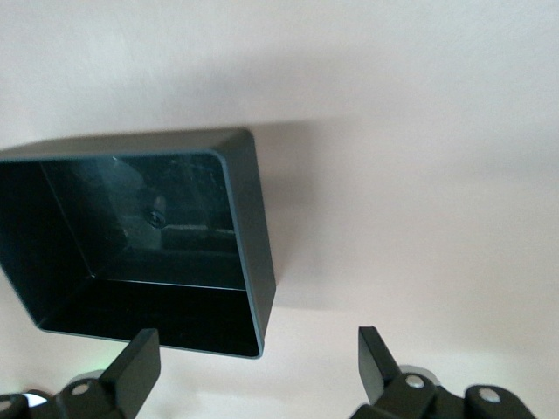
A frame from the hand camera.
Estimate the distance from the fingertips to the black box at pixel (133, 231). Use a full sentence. Measured at the fingertips, my distance to the black box is 363 millimeters.
